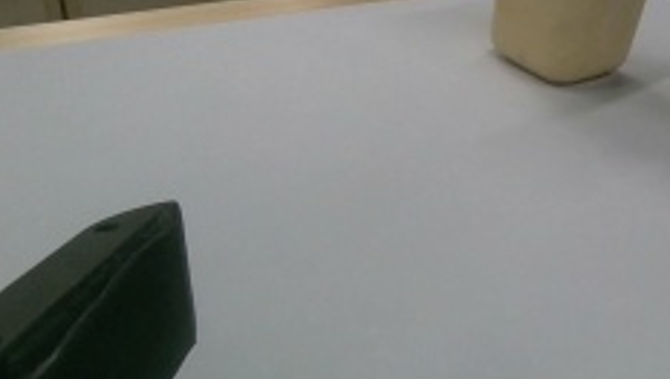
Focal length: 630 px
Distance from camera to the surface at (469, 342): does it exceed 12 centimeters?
Yes
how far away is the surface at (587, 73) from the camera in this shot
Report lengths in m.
0.41
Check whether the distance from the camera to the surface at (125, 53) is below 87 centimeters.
Yes
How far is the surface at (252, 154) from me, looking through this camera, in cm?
32
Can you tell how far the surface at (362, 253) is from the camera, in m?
0.26
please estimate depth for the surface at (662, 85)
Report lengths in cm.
42
